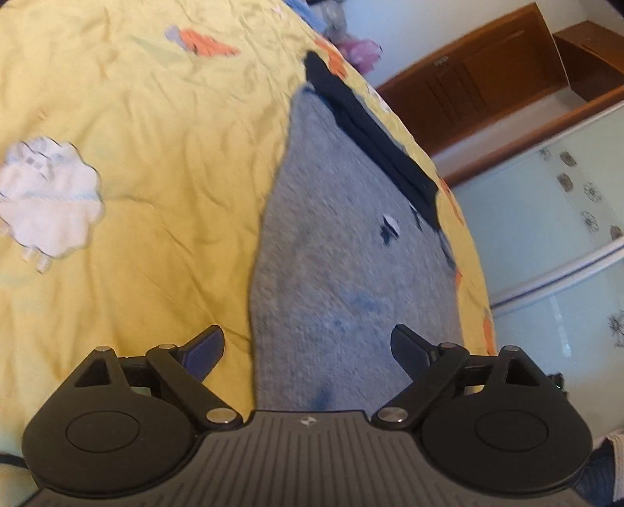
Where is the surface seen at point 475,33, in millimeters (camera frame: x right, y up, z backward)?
(1342, 1821, -1529)

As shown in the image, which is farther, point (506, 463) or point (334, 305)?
point (334, 305)

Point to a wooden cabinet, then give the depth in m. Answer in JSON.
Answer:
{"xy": [487, 78], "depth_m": 1.826}

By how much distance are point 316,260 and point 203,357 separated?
140mm

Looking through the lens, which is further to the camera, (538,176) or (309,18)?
(538,176)

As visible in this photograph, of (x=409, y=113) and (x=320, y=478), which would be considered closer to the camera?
(x=320, y=478)

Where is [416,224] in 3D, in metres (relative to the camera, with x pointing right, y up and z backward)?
(0.184, 0.060, -0.474)

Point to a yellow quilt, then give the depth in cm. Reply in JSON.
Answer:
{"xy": [155, 136], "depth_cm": 16.1}

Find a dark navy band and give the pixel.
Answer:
[374, 136]

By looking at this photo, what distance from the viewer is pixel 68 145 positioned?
0.363ft

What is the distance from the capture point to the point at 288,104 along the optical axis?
1.018 ft

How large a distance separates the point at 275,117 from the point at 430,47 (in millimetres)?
2396

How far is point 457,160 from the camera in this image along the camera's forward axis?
7.960ft

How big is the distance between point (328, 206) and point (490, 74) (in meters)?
2.660

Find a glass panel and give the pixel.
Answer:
(546, 218)

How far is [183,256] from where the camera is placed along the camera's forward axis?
153 mm

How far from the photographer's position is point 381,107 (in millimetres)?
649

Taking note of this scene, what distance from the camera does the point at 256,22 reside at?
0.340m

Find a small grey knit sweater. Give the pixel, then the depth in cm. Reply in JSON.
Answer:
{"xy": [343, 249], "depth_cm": 27.1}

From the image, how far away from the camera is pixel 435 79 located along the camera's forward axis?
1.963 m

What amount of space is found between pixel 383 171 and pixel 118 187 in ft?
1.325

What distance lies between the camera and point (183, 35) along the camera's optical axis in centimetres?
21.1
